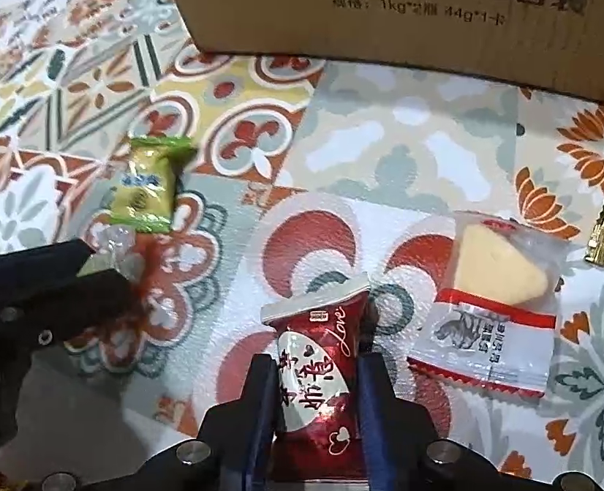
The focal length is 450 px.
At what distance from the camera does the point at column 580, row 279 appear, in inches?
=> 5.3 in
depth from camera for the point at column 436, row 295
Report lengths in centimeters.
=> 13.9 cm
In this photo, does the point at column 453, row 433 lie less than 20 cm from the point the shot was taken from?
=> yes
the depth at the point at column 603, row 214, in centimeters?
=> 14.0 cm
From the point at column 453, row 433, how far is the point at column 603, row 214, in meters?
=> 0.097 m
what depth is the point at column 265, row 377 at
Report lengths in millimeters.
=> 105 mm
